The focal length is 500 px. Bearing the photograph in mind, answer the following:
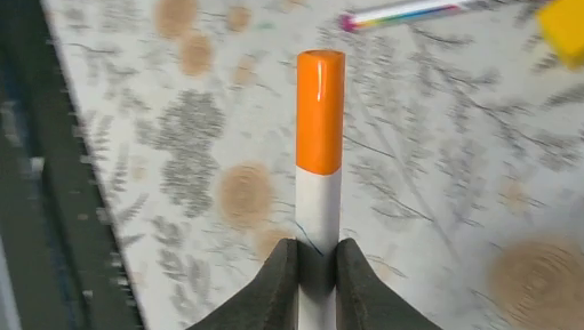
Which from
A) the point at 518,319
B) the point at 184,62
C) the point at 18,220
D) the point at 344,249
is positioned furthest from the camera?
the point at 18,220

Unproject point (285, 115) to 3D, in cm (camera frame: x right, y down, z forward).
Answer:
(-0.4, -2.9, 29.5)

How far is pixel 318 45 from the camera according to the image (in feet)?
0.953

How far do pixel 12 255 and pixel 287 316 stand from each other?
374mm

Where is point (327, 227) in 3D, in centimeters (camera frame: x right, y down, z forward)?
(1.0, 1.7, 13.4)

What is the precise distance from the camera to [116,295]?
340 millimetres

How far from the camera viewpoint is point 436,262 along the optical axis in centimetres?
24.3

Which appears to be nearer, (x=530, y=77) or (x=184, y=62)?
(x=530, y=77)

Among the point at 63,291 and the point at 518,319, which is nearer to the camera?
the point at 518,319

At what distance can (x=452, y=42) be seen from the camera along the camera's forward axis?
253 millimetres

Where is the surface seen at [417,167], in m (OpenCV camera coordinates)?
(0.065, 0.001, 0.253)

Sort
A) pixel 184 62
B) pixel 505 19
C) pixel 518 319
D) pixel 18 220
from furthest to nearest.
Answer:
pixel 18 220 → pixel 184 62 → pixel 505 19 → pixel 518 319

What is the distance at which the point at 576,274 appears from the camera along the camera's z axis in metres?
0.212

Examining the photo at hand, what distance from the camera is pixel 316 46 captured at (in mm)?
291

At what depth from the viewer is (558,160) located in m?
0.222

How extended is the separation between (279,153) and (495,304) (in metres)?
0.144

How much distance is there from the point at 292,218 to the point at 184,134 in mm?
98

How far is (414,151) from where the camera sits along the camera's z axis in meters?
0.255

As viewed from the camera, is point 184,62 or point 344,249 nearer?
point 344,249

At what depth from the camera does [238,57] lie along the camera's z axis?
12.46 inches

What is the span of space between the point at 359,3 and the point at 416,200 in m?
0.116

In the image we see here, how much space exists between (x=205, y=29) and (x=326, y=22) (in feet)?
0.288

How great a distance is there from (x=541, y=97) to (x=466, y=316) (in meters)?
0.111
